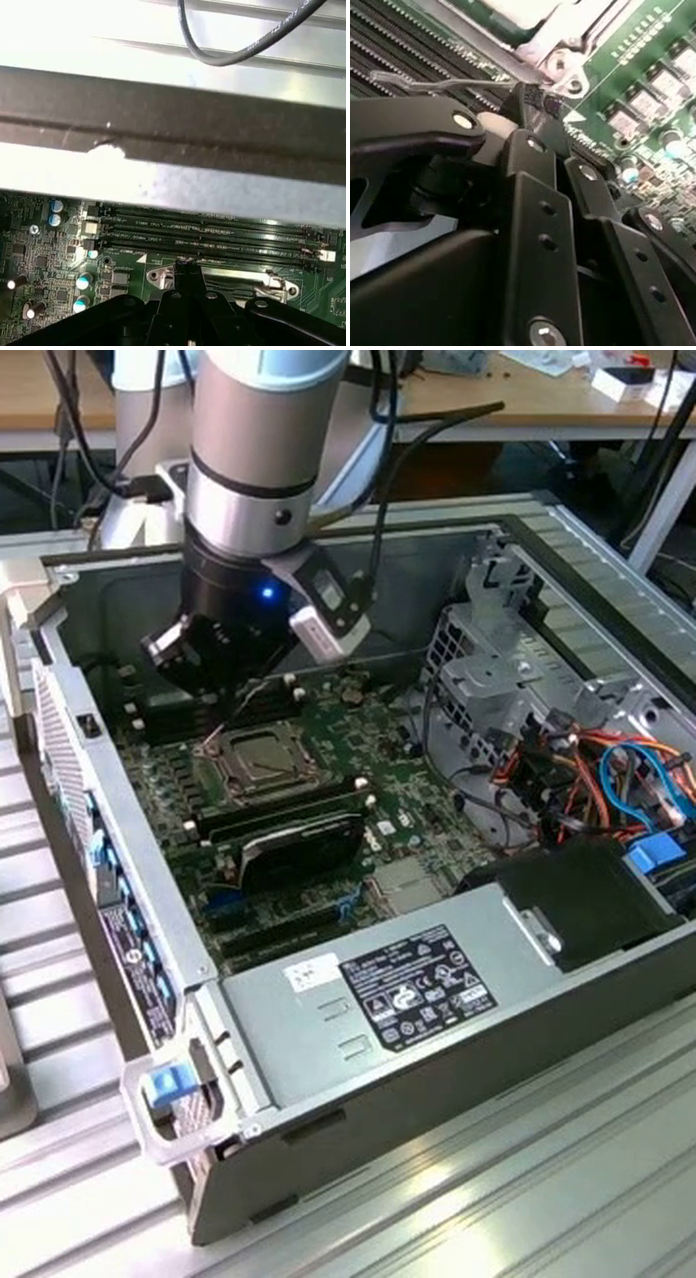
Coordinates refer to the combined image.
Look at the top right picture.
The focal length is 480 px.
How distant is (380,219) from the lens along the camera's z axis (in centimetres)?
10.8

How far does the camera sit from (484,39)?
6.74 inches

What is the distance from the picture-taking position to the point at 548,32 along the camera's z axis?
6.45 inches

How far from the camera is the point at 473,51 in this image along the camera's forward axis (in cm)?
17.5

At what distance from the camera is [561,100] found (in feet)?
0.616

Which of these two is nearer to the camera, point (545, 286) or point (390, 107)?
point (545, 286)

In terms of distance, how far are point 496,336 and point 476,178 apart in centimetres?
5.8

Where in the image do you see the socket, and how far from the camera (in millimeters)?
(592, 17), 162 millimeters

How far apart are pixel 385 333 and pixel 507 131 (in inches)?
3.43

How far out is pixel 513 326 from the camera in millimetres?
67

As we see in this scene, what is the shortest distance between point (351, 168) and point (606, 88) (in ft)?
0.390

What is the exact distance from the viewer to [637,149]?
201 mm

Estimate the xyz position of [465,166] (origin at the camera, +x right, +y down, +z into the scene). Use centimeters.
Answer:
(-1.4, -0.2, 11.7)

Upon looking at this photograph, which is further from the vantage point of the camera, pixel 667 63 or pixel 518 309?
pixel 667 63

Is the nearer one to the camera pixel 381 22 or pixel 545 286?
pixel 545 286

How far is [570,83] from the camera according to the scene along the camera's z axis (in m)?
0.183

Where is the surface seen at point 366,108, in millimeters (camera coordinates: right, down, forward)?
(-34, -14, 101)
